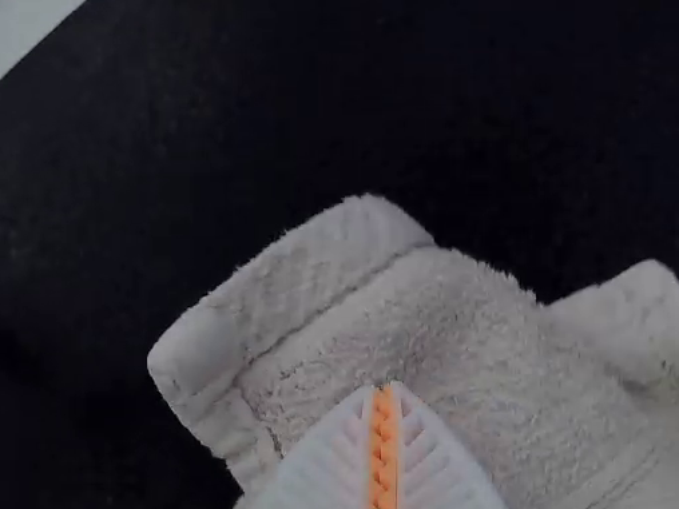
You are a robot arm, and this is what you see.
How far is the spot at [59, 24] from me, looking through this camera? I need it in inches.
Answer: 13.9in
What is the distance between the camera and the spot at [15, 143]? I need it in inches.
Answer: 12.6in
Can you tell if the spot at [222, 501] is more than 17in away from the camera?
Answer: No
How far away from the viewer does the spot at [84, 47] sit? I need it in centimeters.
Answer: 33.0cm
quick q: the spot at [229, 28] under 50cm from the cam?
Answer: Yes
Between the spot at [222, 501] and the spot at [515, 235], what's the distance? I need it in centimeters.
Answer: 11.0cm
